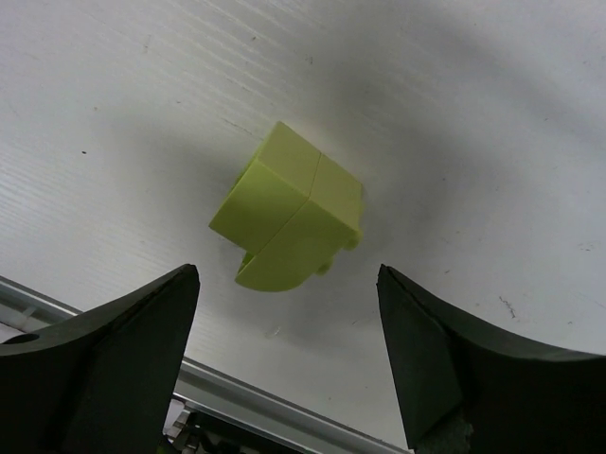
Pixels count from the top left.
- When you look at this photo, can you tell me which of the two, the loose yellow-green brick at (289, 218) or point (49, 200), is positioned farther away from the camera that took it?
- Point (49, 200), it's more distant.
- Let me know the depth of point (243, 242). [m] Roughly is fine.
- It's roughly 0.12m from the lens.
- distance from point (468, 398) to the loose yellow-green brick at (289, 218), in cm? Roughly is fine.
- About 7cm, straight-line.
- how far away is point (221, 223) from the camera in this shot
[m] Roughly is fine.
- Roughly 0.12m.
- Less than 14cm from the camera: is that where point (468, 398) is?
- yes
